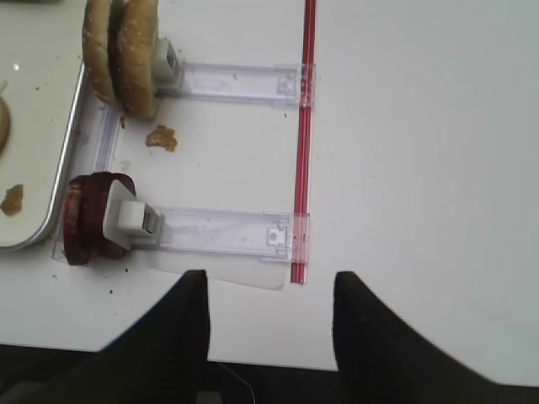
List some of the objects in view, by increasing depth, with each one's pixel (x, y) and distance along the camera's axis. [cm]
bread bun: [102, 23], 27.3 cm
bread bun: [77, 251], 27.3 cm
bread bun: [137, 35], 28.4 cm
red strip: [297, 275], 31.1 cm
brown food crumb: [11, 205], 32.6 cm
white tray: [231, 156], 34.1 cm
bread bun: [4, 111], 34.4 cm
brown food crumb: [163, 136], 34.6 cm
clear plastic rail: [282, 85], 36.0 cm
white tray: [40, 62], 36.6 cm

